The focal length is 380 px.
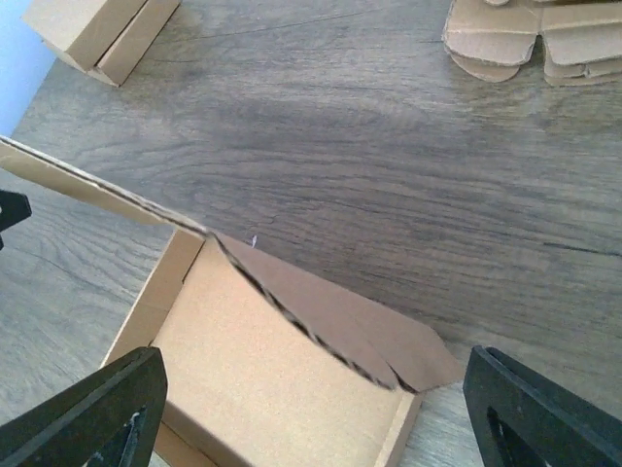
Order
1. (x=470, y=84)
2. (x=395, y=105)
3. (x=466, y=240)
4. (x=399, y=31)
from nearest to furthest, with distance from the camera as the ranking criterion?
(x=466, y=240) → (x=470, y=84) → (x=395, y=105) → (x=399, y=31)

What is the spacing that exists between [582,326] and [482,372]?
13.5cm

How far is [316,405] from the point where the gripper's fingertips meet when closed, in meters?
0.15

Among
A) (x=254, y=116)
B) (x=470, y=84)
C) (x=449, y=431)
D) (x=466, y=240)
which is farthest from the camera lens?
(x=254, y=116)

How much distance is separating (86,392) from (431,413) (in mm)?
179

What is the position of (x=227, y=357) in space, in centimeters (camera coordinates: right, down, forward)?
(-5.6, 8.6, 26.3)

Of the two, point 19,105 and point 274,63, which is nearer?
point 274,63

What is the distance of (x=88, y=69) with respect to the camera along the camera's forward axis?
0.44m

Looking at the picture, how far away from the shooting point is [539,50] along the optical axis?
0.795ft

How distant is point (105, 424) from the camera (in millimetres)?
69

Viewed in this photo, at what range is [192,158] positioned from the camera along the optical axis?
356mm

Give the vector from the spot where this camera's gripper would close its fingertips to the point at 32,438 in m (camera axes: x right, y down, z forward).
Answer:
(-0.041, -0.005, -0.041)

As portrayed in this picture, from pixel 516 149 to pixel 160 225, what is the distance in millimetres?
286

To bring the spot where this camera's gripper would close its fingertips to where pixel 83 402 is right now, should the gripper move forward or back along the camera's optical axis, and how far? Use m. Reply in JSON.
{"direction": "back", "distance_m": 0.031}

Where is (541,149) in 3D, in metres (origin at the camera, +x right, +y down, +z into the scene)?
(0.136, -0.049, 0.220)

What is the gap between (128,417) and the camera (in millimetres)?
78

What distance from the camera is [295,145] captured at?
305mm

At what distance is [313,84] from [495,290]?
21.9 centimetres

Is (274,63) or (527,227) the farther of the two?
(274,63)

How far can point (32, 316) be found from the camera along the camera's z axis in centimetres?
37.8

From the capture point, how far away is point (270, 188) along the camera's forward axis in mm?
301

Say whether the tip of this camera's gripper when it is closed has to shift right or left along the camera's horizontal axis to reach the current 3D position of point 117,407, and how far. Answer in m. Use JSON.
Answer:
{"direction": "left", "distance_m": 0.039}

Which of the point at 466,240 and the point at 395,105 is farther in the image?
the point at 395,105

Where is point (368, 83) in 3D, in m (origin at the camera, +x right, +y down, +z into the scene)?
(0.047, -0.117, 0.295)

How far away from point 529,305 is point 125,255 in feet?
1.06

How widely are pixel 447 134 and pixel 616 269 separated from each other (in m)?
0.12

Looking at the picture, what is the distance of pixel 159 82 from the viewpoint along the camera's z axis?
1.409ft
